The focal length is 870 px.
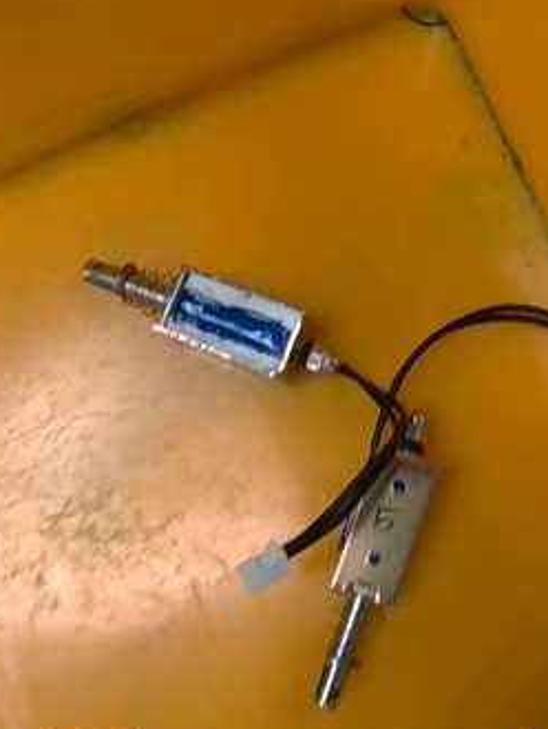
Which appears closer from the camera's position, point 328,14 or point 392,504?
point 392,504

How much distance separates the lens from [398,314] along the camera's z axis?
0.647 ft

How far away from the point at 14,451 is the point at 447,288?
0.344 feet

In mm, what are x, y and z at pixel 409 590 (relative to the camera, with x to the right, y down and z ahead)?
(30, 49, 188)

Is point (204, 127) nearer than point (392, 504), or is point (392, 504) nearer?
point (392, 504)

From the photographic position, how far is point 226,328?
186 millimetres

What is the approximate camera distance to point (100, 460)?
0.198 m

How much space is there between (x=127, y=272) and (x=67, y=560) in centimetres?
6.5

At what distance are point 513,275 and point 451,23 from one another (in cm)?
6.3

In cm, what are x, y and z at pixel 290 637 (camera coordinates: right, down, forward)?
(0.4, 5.9, 18.9)

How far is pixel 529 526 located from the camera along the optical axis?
188mm

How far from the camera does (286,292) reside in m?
0.200

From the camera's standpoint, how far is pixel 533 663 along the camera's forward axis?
0.184 m

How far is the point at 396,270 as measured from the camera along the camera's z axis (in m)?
0.199

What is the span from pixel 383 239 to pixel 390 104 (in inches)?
1.31

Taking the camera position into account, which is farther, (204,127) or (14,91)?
(204,127)

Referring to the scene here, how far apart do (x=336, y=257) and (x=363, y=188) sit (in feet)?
0.058

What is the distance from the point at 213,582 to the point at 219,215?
0.083 meters

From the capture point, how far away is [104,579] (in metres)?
0.194

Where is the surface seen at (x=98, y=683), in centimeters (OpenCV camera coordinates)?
(-3.8, 6.9, 19.1)

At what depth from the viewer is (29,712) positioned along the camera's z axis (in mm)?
191
